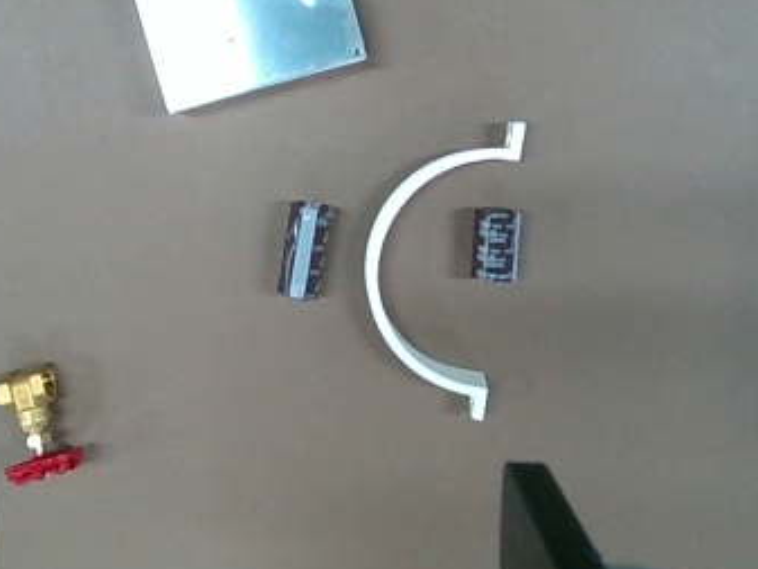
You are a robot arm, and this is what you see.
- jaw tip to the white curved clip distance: 44 cm
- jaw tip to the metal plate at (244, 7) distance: 42 cm
